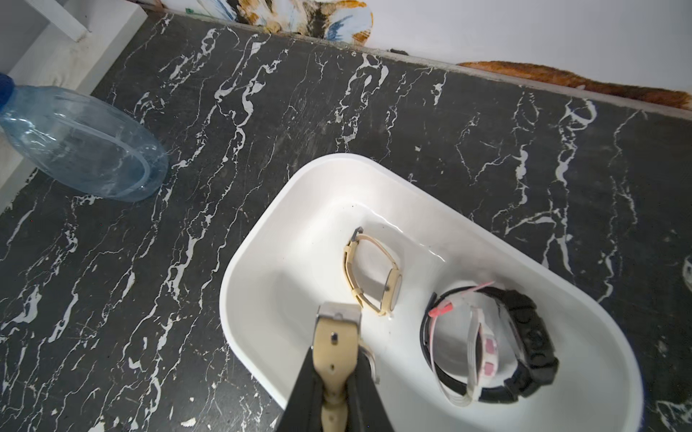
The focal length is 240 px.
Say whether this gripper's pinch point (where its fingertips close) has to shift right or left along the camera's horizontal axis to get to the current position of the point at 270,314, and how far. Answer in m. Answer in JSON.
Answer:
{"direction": "left", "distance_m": 0.063}

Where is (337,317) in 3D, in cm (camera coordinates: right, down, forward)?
(0.0, 3.1, 8.1)

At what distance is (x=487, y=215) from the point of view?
227 mm

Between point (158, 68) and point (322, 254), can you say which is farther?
point (158, 68)

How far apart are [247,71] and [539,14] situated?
0.33m

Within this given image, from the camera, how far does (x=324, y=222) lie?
0.25m

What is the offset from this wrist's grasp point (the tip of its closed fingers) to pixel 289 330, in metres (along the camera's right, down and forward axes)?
(-0.046, 0.048, 0.133)

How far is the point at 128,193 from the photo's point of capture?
0.27 m

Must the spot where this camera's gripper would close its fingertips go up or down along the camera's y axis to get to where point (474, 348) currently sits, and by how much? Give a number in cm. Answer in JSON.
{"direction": "down", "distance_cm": 3.3}

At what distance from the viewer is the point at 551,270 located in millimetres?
208

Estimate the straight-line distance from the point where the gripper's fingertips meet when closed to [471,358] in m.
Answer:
0.12

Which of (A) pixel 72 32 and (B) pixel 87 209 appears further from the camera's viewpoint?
(A) pixel 72 32

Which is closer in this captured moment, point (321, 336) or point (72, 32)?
point (321, 336)

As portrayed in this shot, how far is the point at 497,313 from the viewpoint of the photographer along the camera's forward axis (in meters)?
0.18

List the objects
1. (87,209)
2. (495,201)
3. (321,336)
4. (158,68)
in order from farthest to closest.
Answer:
(158,68) → (87,209) → (495,201) → (321,336)

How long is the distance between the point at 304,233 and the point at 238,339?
102mm

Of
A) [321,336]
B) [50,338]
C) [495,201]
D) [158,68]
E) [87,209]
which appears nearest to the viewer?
[321,336]

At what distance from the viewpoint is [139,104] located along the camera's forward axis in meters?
0.34

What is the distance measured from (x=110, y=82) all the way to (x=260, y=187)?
0.30 meters

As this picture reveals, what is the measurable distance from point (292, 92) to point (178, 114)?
0.511 ft

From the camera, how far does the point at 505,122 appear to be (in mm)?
248

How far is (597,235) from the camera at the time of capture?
0.21 m

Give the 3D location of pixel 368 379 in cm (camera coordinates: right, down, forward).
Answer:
(0.9, 4.6, 7.5)

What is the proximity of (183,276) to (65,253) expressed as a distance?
165 mm

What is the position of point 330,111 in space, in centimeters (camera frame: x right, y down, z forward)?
(-0.9, -11.6, 28.5)

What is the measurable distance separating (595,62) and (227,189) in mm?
408

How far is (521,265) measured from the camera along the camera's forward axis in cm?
15.7
